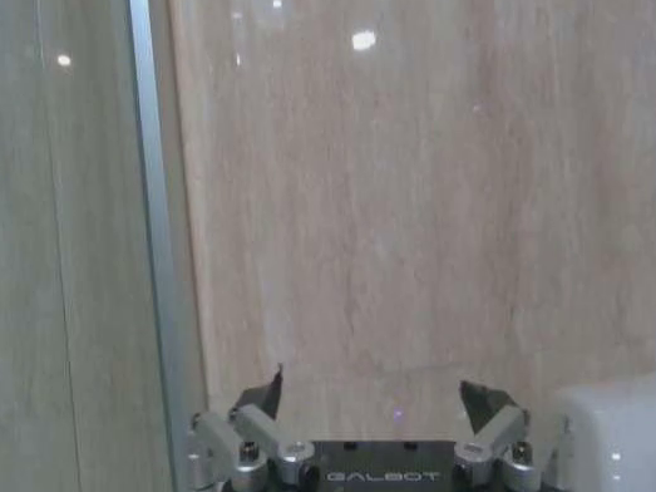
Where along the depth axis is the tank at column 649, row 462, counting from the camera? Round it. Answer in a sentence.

The estimated depth of the tank at column 649, row 462 from the camera is 28 centimeters.

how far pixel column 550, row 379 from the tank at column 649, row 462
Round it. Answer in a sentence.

The 3D distance between pixel column 550, row 379 and the tank at column 649, row 462 comes to 14 centimeters.

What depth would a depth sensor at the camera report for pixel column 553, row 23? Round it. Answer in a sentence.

Relative to the camera, pixel column 553, row 23 sits at a depth of 42 centimeters.

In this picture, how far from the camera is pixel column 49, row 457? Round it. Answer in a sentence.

Seen from the camera, pixel column 49, row 457 lies at a depth of 50 centimeters.

